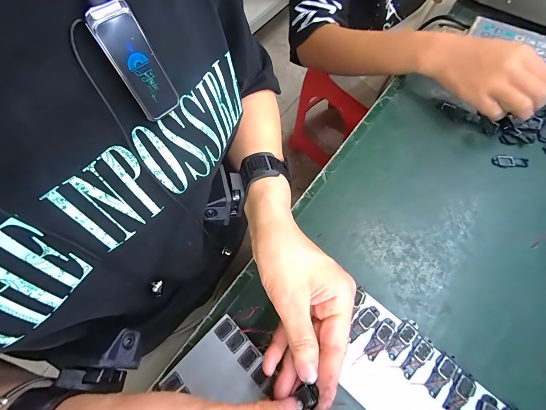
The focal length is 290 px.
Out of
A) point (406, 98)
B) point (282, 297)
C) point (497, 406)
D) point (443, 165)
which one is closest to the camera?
point (282, 297)

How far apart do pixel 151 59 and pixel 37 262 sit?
0.454 ft

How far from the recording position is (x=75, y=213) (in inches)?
7.23

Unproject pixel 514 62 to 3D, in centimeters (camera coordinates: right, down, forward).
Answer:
(26.8, -15.9, 30.5)

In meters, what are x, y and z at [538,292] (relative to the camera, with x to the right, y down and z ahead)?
(0.264, 0.086, 0.285)

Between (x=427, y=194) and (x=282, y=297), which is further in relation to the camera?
(x=427, y=194)

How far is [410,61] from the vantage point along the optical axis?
0.389 meters

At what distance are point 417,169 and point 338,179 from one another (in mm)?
96

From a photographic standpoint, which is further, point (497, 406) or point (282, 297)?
point (497, 406)

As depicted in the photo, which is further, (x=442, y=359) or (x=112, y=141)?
(x=442, y=359)

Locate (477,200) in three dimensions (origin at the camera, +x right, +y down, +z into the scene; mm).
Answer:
(236, -6, 327)

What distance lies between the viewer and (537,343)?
270 millimetres

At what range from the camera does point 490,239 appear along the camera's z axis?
30.9 centimetres

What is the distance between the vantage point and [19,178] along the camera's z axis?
0.149 m

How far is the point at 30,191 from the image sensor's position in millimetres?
156

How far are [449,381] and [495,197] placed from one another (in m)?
0.206

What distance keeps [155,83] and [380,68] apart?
1.223ft

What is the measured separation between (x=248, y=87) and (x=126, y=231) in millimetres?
194

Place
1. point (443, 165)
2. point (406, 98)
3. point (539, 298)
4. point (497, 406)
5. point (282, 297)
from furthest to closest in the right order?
point (406, 98)
point (443, 165)
point (539, 298)
point (497, 406)
point (282, 297)

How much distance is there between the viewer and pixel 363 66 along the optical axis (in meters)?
0.451

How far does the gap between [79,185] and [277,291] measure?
0.490 feet

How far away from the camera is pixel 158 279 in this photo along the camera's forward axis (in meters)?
0.279

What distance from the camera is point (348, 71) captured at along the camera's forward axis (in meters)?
0.475
